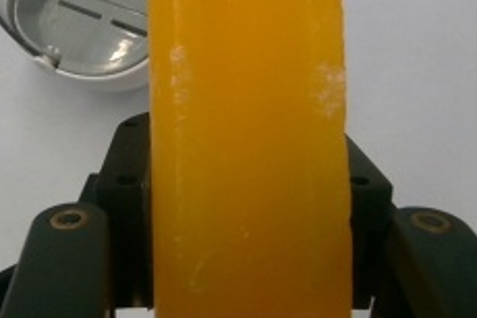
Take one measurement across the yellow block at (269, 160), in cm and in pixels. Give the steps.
Physical size: about 3.3 cm
Edge pixels: (151, 164), (344, 159)
Size in the image = sqrt((344 - 151)^2 + (164 - 159)^2) = 193 px
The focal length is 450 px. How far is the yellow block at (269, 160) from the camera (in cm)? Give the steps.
Distance from the camera = focal length * physical size / size in the image = 450 * 3.3 / 193 = 7.7 cm
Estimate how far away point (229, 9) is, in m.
0.07
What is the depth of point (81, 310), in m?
0.06
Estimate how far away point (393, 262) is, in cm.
7.6
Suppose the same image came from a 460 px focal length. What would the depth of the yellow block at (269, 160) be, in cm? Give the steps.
Distance from the camera = focal length * physical size / size in the image = 460 * 3.3 / 193 = 7.9 cm
